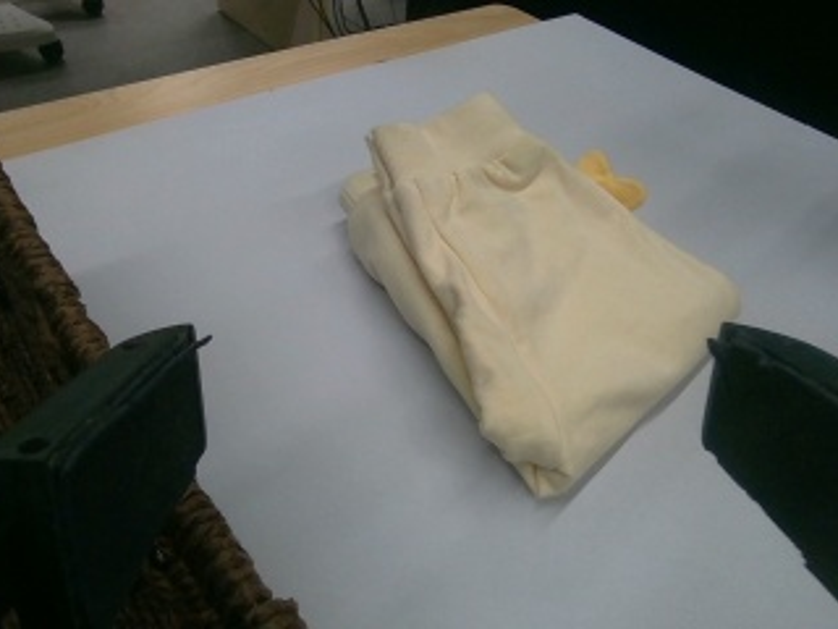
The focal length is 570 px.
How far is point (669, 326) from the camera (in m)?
0.274
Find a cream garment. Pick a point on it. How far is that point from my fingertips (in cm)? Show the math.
Where the fingertips would meet: pixel (441, 352), depth ~ 11.4 cm
Cream garment: pixel (564, 310), depth ~ 27.6 cm
Ahead = object depth - fingertip depth = 27.6 - 11.4 = 16.2 cm
Right of the fingertips ~ 7.3 cm
Down from the fingertips ~ -1.0 cm
Total distance = sqrt(ahead**2 + right**2 + down**2) = sqrt(16.2**2 + 7.3**2 + (-1.0)**2) = 17.8 cm
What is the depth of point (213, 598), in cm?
9.9
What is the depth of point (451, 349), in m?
0.252
